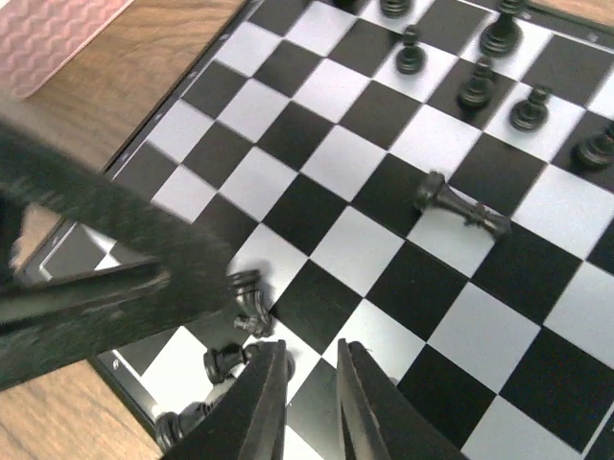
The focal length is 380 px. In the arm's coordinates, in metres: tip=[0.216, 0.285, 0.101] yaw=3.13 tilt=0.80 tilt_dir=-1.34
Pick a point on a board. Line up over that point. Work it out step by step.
Board: pixel (293, 143)
Spot straight below the gripper: (349, 363)
Gap right in the image ≈ -0.026 m
Gap up in the image ≈ 0.109 m
Image right, in the arm's axes = (cos(yaw), sin(yaw)) = (cos(3.13), sin(3.13)) = (-1.000, 0.012)
Image up, in the arm's axes = (-sin(yaw), cos(yaw)) = (-0.012, -1.000)
Move = gap right × image right + gap up × image up = -0.026 × (-1.000, 0.012) + 0.109 × (-0.012, -1.000) = (0.025, -0.109) m
Target = tip + move = (0.216, 0.285) + (0.025, -0.109) = (0.241, 0.176) m
Length of the move = √(0.025² + (-0.109)²) = 0.112 m
Lined up to begin with (within 0.02 m)? 0.112 ≥ 0.02, so no
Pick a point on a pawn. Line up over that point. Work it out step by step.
Pawn: pixel (410, 57)
Spot straight below the gripper: (349, 363)
Gap right in the image ≈ 0.037 m
Gap up in the image ≈ 0.144 m
Image right, in the arm's axes = (cos(yaw), sin(yaw)) = (cos(3.13), sin(3.13)) = (-1.000, 0.012)
Image up, in the arm's axes = (-sin(yaw), cos(yaw)) = (-0.012, -1.000)
Move = gap right × image right + gap up × image up = 0.037 × (-1.000, 0.012) + 0.144 × (-0.012, -1.000) = (-0.039, -0.144) m
Target = tip + move = (0.216, 0.285) + (-0.039, -0.144) = (0.177, 0.141) m
Length of the move = √((-0.039)² + (-0.144)²) = 0.149 m
Lined up to begin with (within 0.02 m)? 0.149 ≥ 0.02, so no
